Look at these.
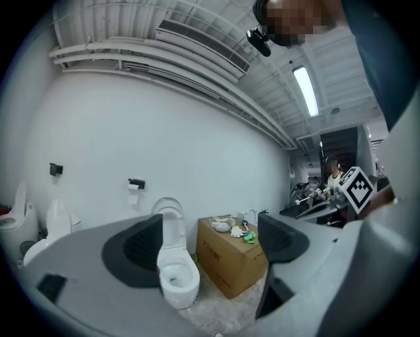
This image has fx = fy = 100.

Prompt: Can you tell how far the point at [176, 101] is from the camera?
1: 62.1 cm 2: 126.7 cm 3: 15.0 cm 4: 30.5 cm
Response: 2: 126.7 cm

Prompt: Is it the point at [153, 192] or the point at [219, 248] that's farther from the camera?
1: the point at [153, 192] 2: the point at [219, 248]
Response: 1: the point at [153, 192]

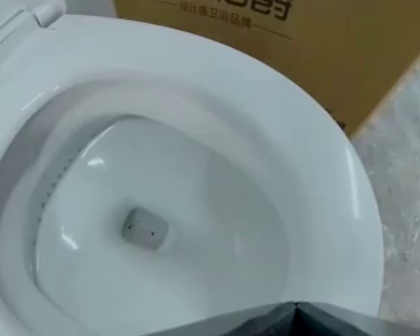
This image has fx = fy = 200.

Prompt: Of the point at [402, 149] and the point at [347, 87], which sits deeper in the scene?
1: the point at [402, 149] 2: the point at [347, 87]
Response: 1: the point at [402, 149]

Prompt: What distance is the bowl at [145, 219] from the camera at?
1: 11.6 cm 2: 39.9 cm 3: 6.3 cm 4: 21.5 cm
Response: 2: 39.9 cm

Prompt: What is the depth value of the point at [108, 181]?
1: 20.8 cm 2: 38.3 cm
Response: 2: 38.3 cm

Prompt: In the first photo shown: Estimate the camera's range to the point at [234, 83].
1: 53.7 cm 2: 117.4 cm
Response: 2: 117.4 cm

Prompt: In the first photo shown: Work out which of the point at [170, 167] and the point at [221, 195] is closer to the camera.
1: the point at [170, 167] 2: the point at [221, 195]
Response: 1: the point at [170, 167]

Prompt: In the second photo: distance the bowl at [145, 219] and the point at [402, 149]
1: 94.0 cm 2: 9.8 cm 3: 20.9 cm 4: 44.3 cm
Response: 1: 94.0 cm

